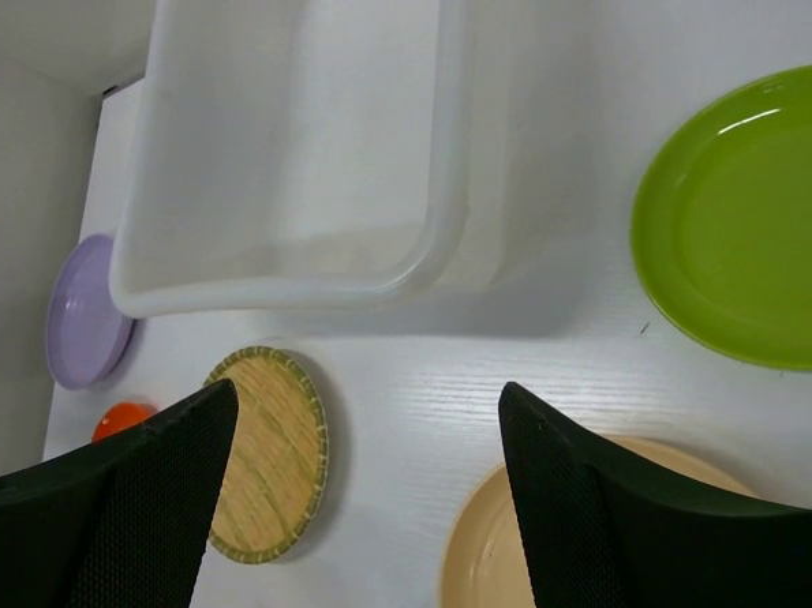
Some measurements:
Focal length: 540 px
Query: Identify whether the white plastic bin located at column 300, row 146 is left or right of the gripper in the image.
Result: left
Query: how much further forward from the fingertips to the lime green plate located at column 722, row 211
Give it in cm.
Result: roughly 14.7 centimeters
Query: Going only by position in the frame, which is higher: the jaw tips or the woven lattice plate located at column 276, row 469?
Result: the jaw tips
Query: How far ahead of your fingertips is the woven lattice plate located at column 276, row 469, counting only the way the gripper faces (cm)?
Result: roughly 11.1 centimeters
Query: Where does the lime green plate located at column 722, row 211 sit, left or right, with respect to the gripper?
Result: right
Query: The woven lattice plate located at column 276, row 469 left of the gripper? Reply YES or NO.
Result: YES
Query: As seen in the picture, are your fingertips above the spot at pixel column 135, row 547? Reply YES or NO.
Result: YES
